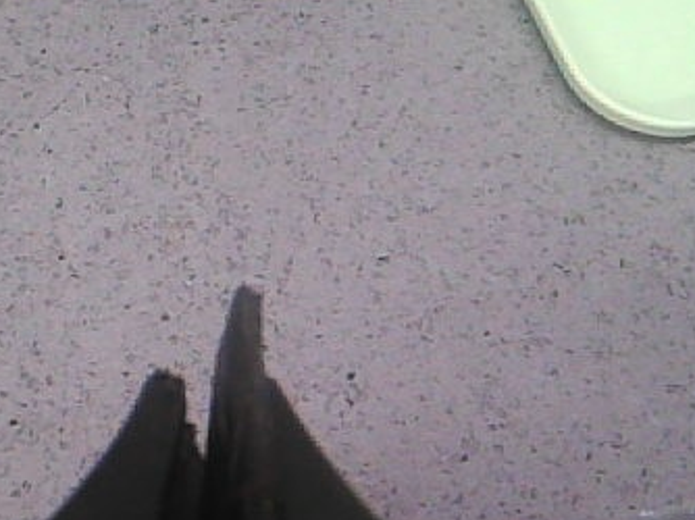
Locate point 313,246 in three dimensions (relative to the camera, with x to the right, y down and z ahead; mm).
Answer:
(-11, -4, 329)

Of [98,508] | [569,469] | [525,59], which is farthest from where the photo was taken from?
[525,59]

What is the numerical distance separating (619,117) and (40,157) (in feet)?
0.638

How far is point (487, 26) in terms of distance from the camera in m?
0.374

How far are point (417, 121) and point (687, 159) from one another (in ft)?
0.292

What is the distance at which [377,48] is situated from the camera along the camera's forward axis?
36.6 cm

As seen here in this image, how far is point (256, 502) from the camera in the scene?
0.089 meters

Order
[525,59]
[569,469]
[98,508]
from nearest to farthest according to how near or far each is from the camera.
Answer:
[98,508] → [569,469] → [525,59]

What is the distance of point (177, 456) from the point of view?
102 mm

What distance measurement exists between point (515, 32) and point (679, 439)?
0.495 feet

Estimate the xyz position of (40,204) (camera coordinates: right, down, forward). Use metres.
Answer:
(-0.101, -0.018, 0.327)

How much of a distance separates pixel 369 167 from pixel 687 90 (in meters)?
0.113

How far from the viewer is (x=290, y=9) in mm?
371

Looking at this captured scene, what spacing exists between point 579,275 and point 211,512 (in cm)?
24.1

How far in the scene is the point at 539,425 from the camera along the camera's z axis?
31.0 cm

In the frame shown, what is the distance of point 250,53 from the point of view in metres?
0.360

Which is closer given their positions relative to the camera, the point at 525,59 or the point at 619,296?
the point at 619,296

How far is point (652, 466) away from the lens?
30.8 centimetres

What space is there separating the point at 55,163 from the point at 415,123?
4.86 inches

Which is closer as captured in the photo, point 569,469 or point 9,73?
point 569,469

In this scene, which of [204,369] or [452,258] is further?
[452,258]

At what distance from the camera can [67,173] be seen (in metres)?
0.333

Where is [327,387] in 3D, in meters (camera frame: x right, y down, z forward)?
(-0.006, 0.038, 0.309)
